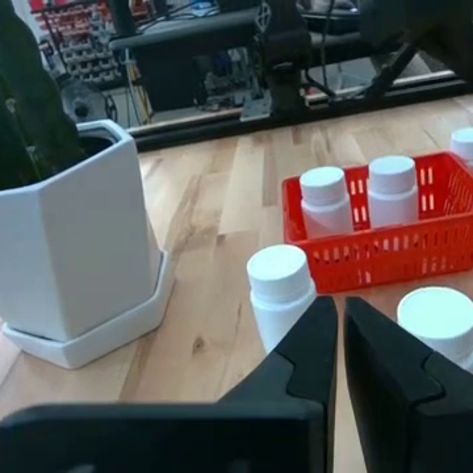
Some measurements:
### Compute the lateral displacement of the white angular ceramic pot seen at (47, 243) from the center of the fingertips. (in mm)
About 170 millimeters left, I think.

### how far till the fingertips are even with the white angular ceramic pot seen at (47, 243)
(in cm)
Estimated 15.3 centimeters.

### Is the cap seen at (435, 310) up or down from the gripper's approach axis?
In gripper coordinates, the vertical direction toward the cap seen at (435, 310) is down.

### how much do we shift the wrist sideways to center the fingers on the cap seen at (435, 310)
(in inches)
Should be 2.2 inches right.

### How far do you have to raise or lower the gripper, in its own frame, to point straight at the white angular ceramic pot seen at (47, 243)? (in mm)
Move the gripper 37 millimeters down.

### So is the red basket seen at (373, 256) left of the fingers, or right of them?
right

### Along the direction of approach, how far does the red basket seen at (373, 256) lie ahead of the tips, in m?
0.198 meters ahead.

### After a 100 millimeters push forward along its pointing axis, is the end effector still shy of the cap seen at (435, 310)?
no

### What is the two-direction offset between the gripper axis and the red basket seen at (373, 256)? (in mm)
Move the gripper 43 millimeters right and 64 millimeters down.

